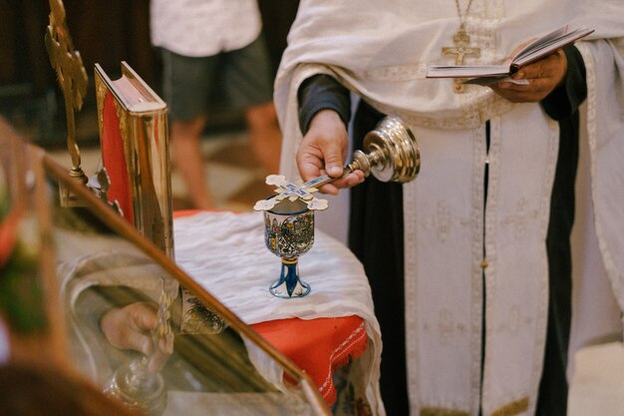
- Across, is the gold cross pendant bigger than 0.08 meters?
- No.
- The length of the gold cross pendant is what?
- 0.10 meters.
- Give me the range from the camera to the open book.
- 1.74 meters.
